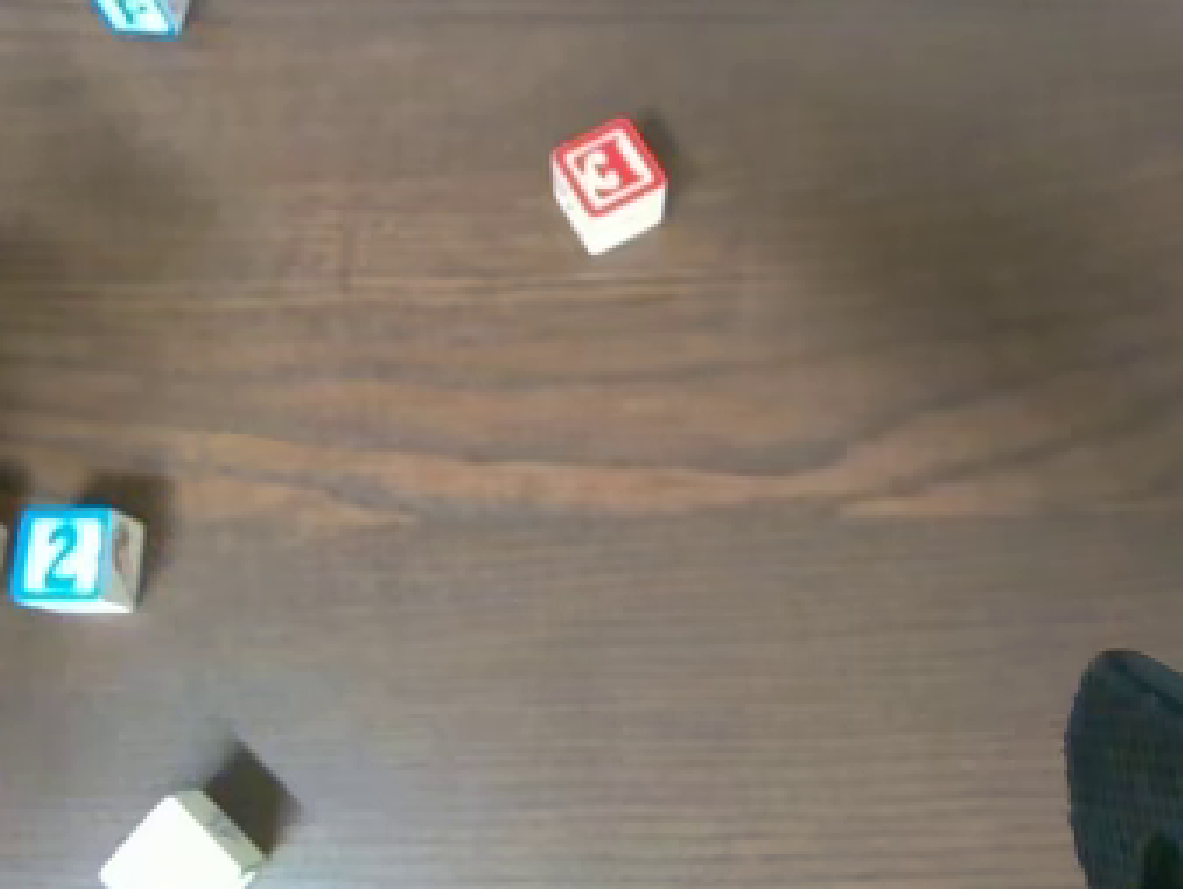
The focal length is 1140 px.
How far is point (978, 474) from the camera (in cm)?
37.1
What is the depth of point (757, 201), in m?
0.410
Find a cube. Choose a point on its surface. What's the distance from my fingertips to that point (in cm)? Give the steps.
Where the fingertips would meet: pixel (497, 747), depth ≈ 9.5 cm
Cube: pixel (607, 180), depth ≈ 38.4 cm
Forward = object depth - fingertip depth = 38.4 - 9.5 = 28.9 cm
Right of the fingertips ≈ 3.6 cm
Down from the fingertips ≈ -8.5 cm
Distance = √(forward² + right² + down²) = √(28.9² + 3.6² + (-8.5)²) = 30.3 cm
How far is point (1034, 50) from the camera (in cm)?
42.1
